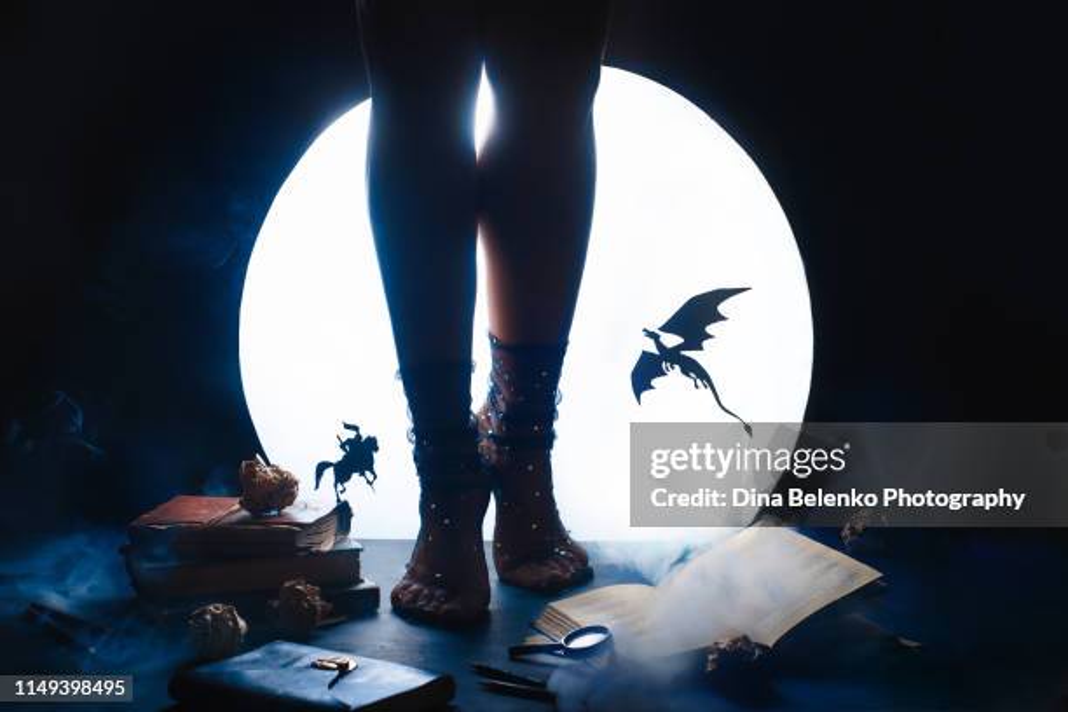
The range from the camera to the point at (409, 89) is 1.39 m.
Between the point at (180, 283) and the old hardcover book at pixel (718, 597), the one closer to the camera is the old hardcover book at pixel (718, 597).
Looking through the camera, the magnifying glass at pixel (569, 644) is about 1.28 m away.
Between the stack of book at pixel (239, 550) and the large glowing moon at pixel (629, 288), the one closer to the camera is the stack of book.
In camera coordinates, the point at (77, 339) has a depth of 1.83 m.
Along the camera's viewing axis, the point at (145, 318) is 1.83 m out.
